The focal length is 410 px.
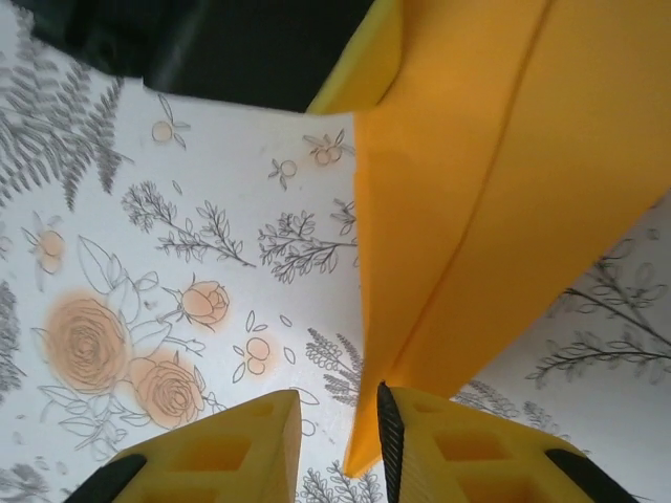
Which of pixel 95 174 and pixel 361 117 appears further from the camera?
pixel 95 174

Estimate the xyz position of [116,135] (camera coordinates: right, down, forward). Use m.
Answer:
(-0.086, -0.045, 0.157)

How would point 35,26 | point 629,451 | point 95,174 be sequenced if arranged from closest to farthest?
point 35,26 < point 629,451 < point 95,174

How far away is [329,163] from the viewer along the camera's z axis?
5.43 inches

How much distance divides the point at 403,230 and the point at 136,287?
0.342ft

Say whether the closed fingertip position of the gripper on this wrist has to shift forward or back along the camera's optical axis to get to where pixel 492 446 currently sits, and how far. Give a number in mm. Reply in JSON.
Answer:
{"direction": "back", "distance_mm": 25}

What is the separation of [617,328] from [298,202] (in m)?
0.106

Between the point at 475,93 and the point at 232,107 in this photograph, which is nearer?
the point at 475,93

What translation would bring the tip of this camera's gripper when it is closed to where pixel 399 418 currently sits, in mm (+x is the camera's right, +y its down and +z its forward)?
(10, -5, -19)

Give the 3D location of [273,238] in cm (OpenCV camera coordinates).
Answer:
(-2.3, -0.4, 14.3)

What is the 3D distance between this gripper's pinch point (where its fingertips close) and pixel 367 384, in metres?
0.042

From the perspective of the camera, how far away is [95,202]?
160 millimetres

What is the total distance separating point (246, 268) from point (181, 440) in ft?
0.273

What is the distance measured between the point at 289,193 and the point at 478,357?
3.21 inches

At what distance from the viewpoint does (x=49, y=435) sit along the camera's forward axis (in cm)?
17.0

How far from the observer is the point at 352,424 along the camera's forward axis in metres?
0.140

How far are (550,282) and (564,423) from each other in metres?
0.044

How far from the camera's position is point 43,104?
0.164 metres

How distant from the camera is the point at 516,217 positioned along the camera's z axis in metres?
0.122

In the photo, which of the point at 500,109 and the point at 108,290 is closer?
the point at 500,109

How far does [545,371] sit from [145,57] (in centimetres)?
13.5

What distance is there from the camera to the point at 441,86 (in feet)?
0.414

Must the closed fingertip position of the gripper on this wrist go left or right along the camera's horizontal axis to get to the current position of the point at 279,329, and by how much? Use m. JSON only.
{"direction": "left", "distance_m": 0.022}

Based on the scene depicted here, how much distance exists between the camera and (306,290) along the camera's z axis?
5.57 inches

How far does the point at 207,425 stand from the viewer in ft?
0.237

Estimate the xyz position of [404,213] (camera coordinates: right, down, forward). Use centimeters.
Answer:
(2.1, -1.2, 12.9)

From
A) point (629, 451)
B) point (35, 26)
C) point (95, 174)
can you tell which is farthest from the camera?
point (95, 174)
